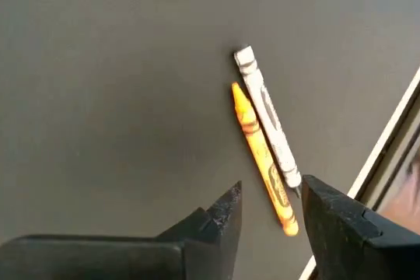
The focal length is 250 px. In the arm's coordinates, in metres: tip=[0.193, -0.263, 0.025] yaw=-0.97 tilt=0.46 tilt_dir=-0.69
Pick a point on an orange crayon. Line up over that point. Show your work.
Orange crayon: pixel (262, 158)
Going straight down, the gripper lands at: (239, 167)
Gap right in the picture ≈ 0.010 m
Gap up in the picture ≈ 0.007 m
Picture right, in the arm's axes = (cos(yaw), sin(yaw)) = (cos(-0.97), sin(-0.97)) = (0.565, -0.825)
Picture up, in the arm's axes = (-sin(yaw), cos(yaw)) = (0.825, 0.565)
Move = gap right × picture right + gap up × picture up = 0.010 × (0.565, -0.825) + 0.007 × (0.825, 0.565) = (0.011, -0.004) m
Goal = tip + move = (0.193, -0.263) + (0.011, -0.004) = (0.204, -0.267) m
Length of the move = √(0.011² + (-0.004)²) = 0.012 m
Lined up to begin with (within 0.02 m)? 0.012 < 0.02, so yes
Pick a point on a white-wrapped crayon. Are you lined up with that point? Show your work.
White-wrapped crayon: pixel (269, 117)
Going straight down, the gripper lands at: (239, 167)
Gap right in the picture ≈ 0.014 m
Gap up in the picture ≈ 0.027 m
Picture right, in the arm's axes = (cos(yaw), sin(yaw)) = (cos(-0.97), sin(-0.97)) = (0.565, -0.825)
Picture up, in the arm's axes = (-sin(yaw), cos(yaw)) = (0.825, 0.565)
Move = gap right × picture right + gap up × picture up = 0.014 × (0.565, -0.825) + 0.027 × (0.825, 0.565) = (0.030, 0.004) m
Goal = tip + move = (0.193, -0.263) + (0.030, 0.004) = (0.223, -0.259) m
Length of the move = √(0.030² + 0.004²) = 0.030 m
Lined up (within 0.02 m)? 0.030 ≥ 0.02, so no
